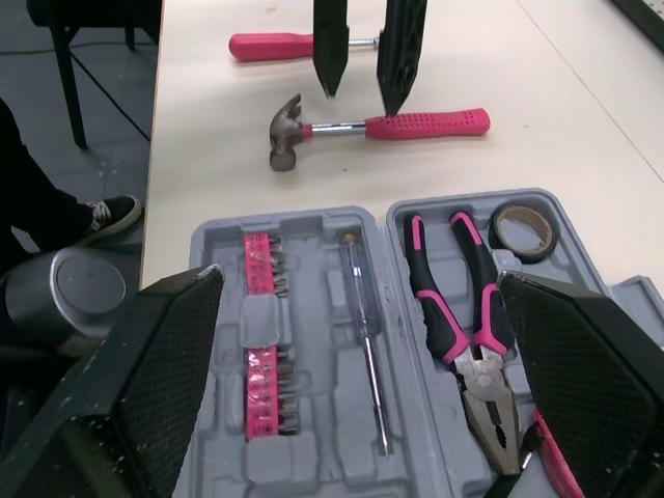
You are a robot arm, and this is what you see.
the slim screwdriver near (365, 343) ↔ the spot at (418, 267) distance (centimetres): 5.7
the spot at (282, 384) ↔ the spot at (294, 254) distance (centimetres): 8.4
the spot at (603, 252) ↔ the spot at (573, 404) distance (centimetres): 24.0
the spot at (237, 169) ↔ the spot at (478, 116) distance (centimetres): 19.5
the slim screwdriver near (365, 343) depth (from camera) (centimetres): 22.1
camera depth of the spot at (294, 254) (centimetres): 26.2
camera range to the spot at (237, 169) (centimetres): 31.3
